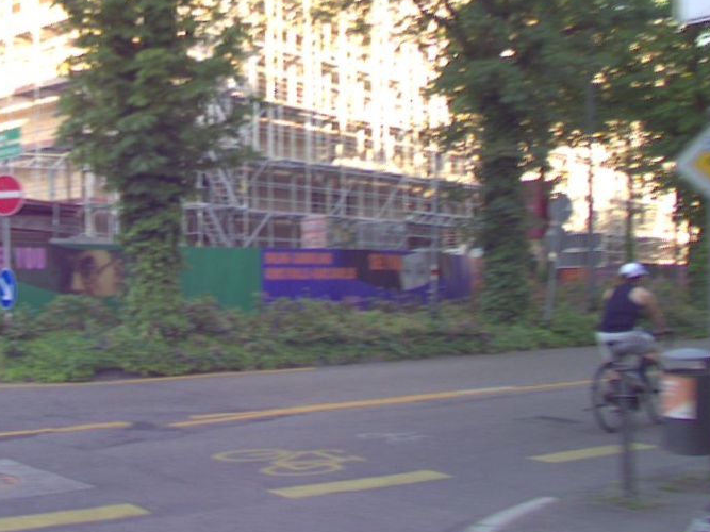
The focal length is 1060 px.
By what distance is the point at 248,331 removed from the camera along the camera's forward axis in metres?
17.6

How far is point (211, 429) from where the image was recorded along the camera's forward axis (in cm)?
1016

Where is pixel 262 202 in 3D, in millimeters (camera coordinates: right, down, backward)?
(-3775, -2534, -43981)

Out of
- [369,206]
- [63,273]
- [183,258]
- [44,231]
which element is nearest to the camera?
[183,258]

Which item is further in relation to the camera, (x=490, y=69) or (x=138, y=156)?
(x=490, y=69)

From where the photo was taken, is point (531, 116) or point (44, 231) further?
point (531, 116)

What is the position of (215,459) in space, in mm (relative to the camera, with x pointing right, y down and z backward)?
(-1118, 1534, -8635)

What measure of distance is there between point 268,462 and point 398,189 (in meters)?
43.2

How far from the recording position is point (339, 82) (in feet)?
154

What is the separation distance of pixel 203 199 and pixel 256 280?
5878 mm

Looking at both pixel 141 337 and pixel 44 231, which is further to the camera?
pixel 44 231

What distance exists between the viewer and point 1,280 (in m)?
14.9

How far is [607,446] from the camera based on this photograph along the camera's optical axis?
10.7 m

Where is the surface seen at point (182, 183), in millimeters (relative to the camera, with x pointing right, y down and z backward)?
(-2589, -1235, -16146)

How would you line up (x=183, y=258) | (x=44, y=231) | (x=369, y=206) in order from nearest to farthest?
(x=183, y=258) → (x=44, y=231) → (x=369, y=206)

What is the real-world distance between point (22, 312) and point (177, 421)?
24.4 feet

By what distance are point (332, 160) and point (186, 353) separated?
110ft

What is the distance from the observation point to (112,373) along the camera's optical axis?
14465 millimetres

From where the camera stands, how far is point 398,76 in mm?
54173

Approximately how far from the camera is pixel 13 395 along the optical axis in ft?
40.8

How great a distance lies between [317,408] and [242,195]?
3109 centimetres

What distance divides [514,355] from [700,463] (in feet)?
38.6

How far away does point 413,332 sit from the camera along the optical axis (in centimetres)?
1970
